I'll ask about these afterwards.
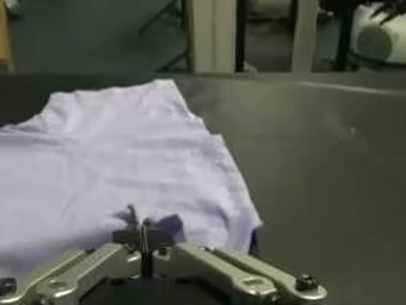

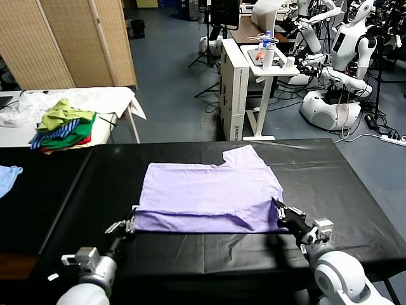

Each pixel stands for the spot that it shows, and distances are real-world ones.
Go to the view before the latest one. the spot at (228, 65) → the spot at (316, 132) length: 34.3 inches
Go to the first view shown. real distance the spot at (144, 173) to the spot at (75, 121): 4.9 inches
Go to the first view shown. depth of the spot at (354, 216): 14.1 inches
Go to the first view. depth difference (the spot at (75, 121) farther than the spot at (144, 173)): 3.0 inches
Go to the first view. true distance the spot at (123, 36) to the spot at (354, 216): 121.7 inches
